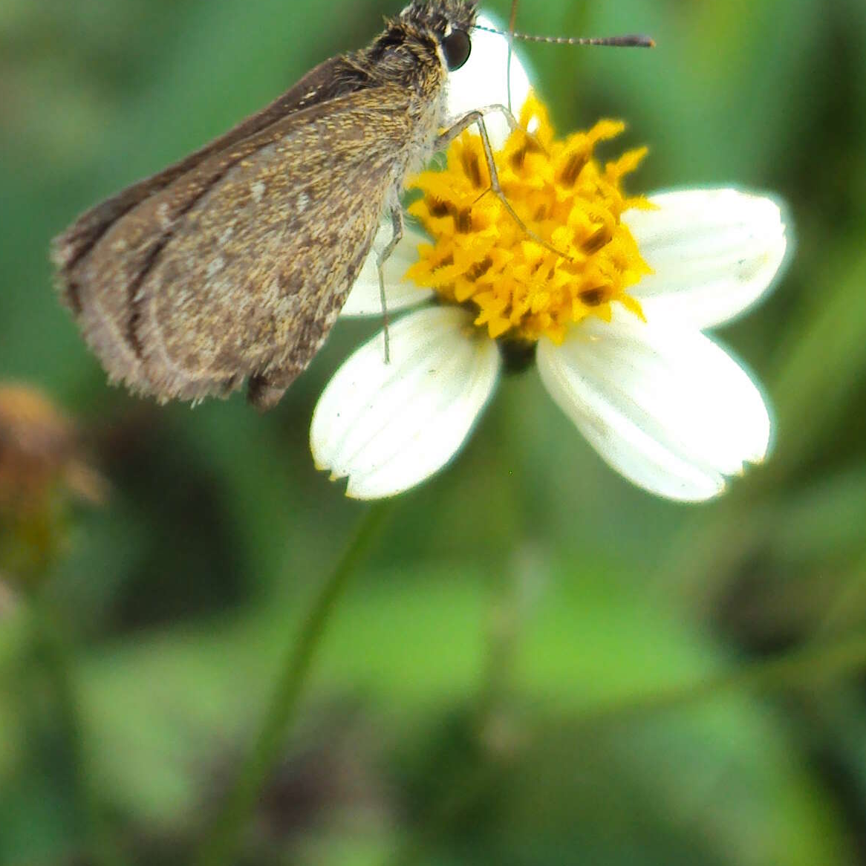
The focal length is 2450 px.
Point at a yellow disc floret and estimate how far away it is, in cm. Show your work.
Pixel: (531, 229)
Opposite edges: (425, 245), (645, 210)
Size in the image = √((645 − 425)² + (245 − 210)²) = 223 px
Actual size ≈ 1.0 cm
Distance = focal length × actual size ÷ size in the image = 2450 × 1.0 ÷ 223 = 11.0 cm
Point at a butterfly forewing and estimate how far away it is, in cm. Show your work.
Pixel: (255, 232)
Opposite edges: (105, 370), (439, 58)
Size in the image = √((439 − 105)² + (370 − 58)²) = 457 px
Actual size ≈ 1.9 cm
Distance = focal length × actual size ÷ size in the image = 2450 × 1.9 ÷ 457 = 10.2 cm
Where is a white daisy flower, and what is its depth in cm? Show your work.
Pixel: (558, 316)
Opposite edges: (336, 375), (775, 278)
Size in the image = √((775 − 336)² + (375 − 278)²) = 450 px
Actual size ≈ 2.0 cm
Distance = focal length × actual size ÷ size in the image = 2450 × 2.0 ÷ 450 = 10.9 cm
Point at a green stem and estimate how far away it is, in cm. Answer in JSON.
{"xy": [639, 705], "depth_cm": 12.4}
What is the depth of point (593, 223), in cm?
11.1
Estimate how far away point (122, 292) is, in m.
0.098
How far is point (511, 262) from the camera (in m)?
0.110
